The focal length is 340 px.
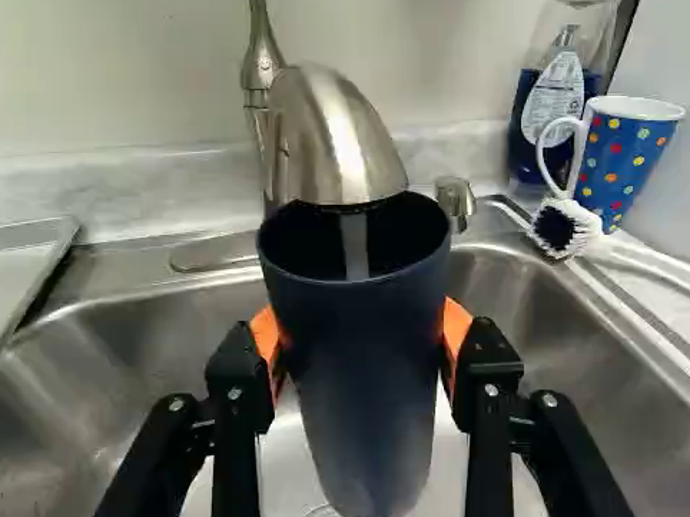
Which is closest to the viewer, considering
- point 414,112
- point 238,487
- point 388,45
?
point 238,487

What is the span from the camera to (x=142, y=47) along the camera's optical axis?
35.1 cm

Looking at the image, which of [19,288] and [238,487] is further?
[19,288]

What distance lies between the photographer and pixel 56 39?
1.095ft

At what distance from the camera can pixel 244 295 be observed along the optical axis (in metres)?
0.373

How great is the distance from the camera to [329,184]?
13.8 cm

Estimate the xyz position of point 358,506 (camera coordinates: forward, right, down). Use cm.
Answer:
(16.3, 0.7, 11.4)

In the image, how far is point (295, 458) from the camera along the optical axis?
40.4 cm

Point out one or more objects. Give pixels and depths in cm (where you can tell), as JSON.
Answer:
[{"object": "dark cup", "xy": [370, 401]}, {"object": "faucet", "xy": [339, 142], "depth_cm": 14.1}]

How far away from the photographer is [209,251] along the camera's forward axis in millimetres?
390

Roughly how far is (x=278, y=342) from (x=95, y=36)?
0.391 metres

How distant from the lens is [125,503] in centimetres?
9.5

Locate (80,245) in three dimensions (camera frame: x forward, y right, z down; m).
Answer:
(0.417, -0.313, -0.016)

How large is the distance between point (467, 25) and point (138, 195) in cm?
44.4

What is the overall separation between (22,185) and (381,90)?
1.392ft

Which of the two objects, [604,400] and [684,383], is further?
[604,400]

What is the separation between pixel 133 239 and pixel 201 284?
0.441ft

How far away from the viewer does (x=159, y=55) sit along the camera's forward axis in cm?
35.8
